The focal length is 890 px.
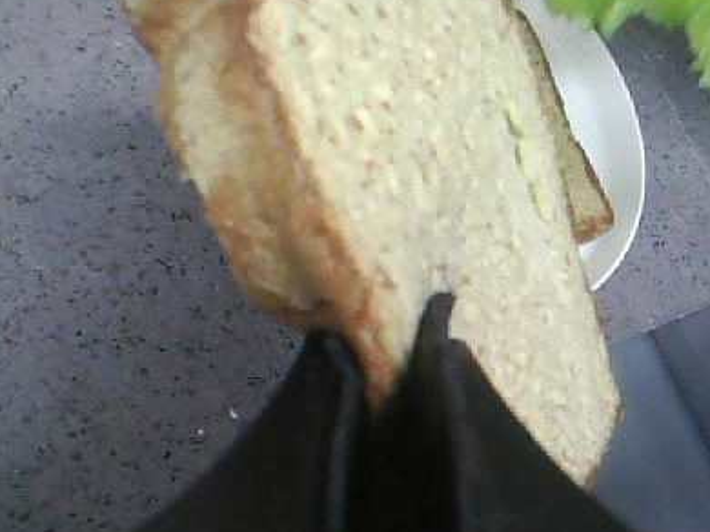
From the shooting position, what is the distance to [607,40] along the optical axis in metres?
0.428

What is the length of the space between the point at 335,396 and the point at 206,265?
0.674 feet

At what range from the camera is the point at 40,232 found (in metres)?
0.286

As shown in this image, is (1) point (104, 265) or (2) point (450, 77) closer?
(2) point (450, 77)

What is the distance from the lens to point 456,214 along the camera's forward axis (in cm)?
14.4

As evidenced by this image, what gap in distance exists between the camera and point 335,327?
11.5 centimetres

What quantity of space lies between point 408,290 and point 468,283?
0.022 meters

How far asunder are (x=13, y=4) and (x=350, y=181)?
0.239m

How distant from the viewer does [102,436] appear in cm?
27.2

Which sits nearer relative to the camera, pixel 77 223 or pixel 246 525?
pixel 246 525

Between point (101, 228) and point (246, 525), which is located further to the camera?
point (101, 228)

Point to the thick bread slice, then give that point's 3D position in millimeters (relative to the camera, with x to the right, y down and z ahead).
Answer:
[375, 112], at (3, -22, 127)

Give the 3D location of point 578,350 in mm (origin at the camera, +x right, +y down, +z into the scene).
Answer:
(45, 17, 181)

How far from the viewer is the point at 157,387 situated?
0.283m

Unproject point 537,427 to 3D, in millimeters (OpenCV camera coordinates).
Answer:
(33, 29, 161)

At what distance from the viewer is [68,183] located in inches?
11.62

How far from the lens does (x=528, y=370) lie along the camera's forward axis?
16.0 centimetres

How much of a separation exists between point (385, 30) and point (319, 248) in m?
0.042
